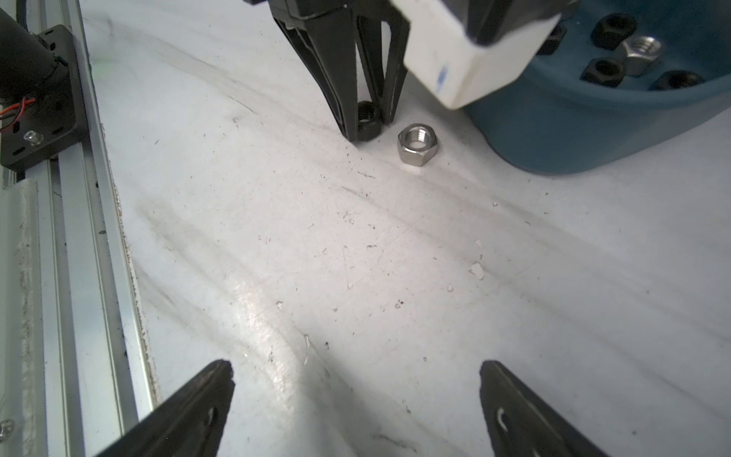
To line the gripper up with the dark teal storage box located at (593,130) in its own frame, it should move 110 mm right and 73 mm up.
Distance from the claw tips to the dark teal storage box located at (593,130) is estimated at 147 mm.
